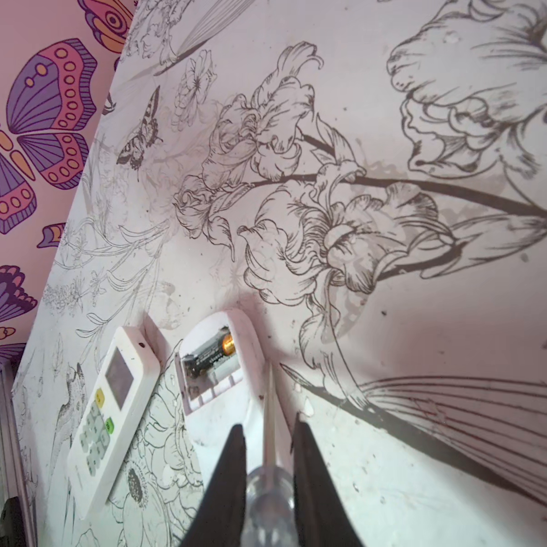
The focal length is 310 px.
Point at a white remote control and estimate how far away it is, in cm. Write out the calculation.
Location: (128, 374)
Edges: (76, 504), (143, 337)
Apparent size = √((143 − 76)² + (504 − 337)²) = 180 px
True size ≈ 13.4 cm
Depth = focal length × true size ÷ apparent size = 310 × 13.4 ÷ 180 = 23.1 cm
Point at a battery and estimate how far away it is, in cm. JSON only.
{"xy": [217, 350], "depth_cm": 16.9}
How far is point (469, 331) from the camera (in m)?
0.109
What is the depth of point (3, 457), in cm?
42.3
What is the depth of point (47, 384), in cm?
36.6
